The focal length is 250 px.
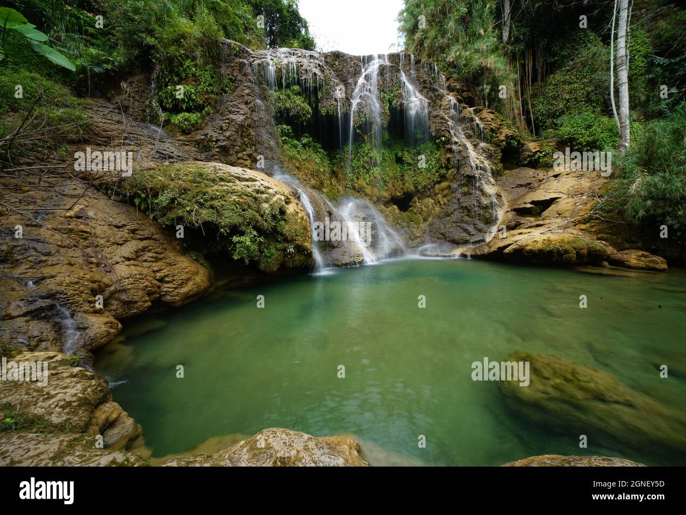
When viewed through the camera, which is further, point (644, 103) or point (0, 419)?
point (644, 103)

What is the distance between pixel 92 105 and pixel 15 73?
1.30 metres

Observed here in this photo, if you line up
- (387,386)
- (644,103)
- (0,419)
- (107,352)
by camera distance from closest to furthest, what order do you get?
(0,419), (387,386), (107,352), (644,103)

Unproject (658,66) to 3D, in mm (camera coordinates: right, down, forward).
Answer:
(14268, -8626, 11392)

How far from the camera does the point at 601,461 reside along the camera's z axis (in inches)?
64.3

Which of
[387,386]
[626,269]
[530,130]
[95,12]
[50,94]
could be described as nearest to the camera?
[387,386]

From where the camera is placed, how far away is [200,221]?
17.9ft

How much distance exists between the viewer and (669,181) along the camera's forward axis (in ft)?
22.3

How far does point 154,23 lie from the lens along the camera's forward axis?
8.63 m

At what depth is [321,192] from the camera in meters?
11.2

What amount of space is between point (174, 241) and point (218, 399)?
4081 mm

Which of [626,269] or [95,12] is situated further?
[95,12]

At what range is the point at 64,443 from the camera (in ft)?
5.45

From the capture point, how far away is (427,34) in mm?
15409

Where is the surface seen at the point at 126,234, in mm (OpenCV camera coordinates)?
(-4346, -457, 4984)

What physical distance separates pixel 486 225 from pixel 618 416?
9629 millimetres

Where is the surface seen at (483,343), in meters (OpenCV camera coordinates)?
(2.27, 1.39, 4.06)

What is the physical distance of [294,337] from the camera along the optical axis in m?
4.43

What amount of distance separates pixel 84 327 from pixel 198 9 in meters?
12.5

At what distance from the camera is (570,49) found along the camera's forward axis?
1382 centimetres

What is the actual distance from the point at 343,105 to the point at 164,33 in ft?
22.6

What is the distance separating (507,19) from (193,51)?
17785mm

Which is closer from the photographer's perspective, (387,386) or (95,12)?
(387,386)
